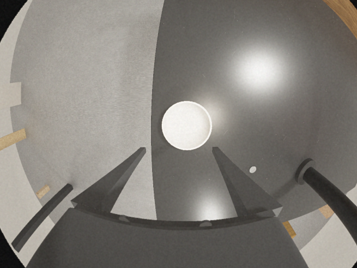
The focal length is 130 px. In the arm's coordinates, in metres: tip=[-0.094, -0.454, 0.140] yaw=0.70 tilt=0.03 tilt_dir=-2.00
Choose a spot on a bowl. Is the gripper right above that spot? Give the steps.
Bowl: at (186, 125)
Where the gripper would land: (183, 127)
Error right in the picture ~ 0.007 m
Error up in the picture ~ 0.003 m
Picture right, in the arm's axes = (cos(yaw), sin(yaw)) = (cos(0.70), sin(0.70)) = (0.765, 0.644)
Picture up, in the arm's axes = (-sin(yaw), cos(yaw)) = (-0.644, 0.765)
Move = error right * picture right + error up * picture up = 0.007 * (0.765, 0.644) + 0.003 * (-0.644, 0.765) = (0.003, 0.007) m
Goal = tip + move = (-0.094, -0.454) + (0.003, 0.007) = (-0.091, -0.447) m
Length of the move = sqrt(0.003**2 + 0.007**2) = 0.008 m
Lined up (within 0.02 m)? 0.008 < 0.02, so yes
